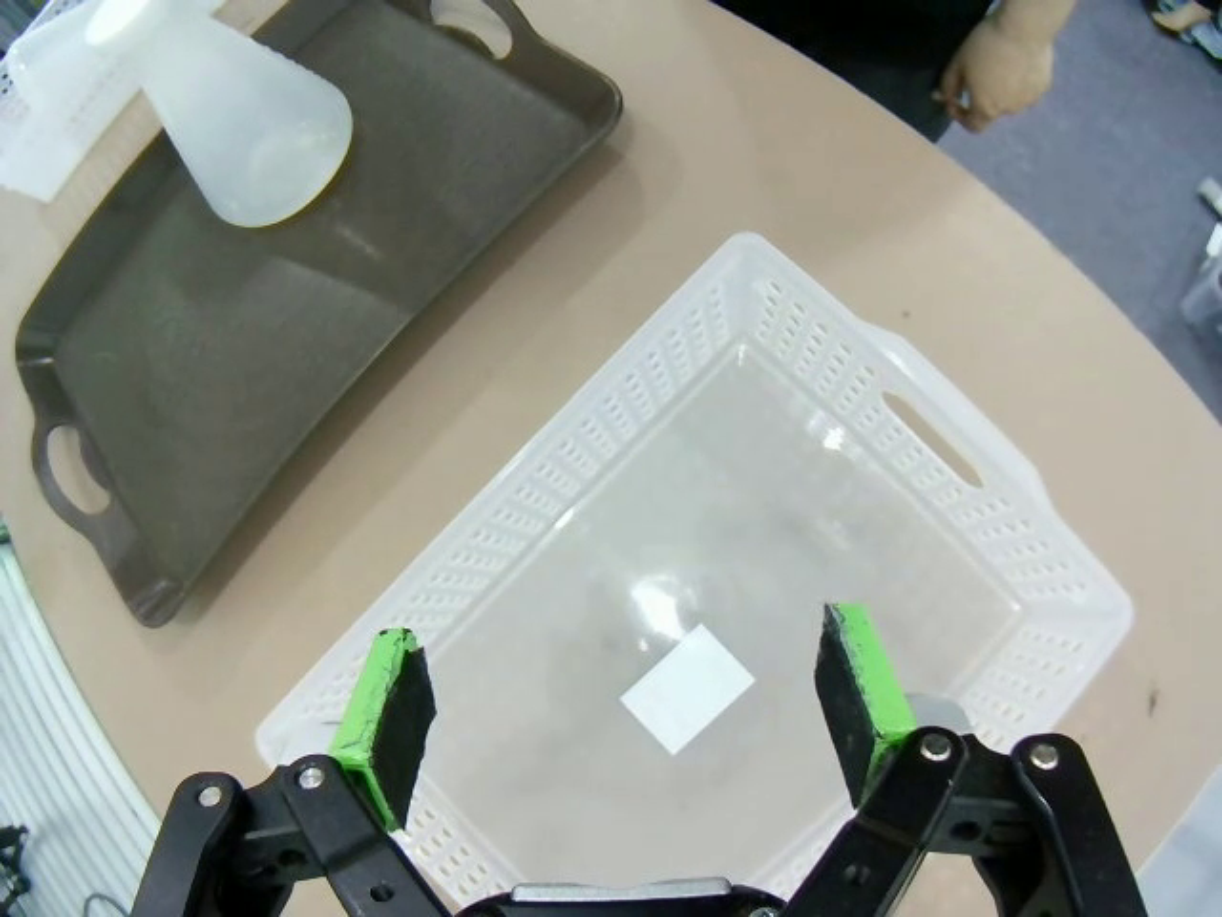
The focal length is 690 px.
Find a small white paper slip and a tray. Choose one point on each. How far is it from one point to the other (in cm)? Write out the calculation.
Small white paper slip: at (697, 679), depth: about 29.9 cm
Tray: at (617, 606), depth: about 30.9 cm
Offset in the image plane: about 4.8 cm
Depth offset = 30.9 - 29.9 = 1.0 cm
Distance = sqrt(offset in the image plane^2 + depth offset^2) = sqrt(4.8^2 + 1.0^2) = 4.9 cm
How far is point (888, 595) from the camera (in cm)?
29.2
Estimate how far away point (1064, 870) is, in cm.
6.3
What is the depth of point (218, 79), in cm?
25.8
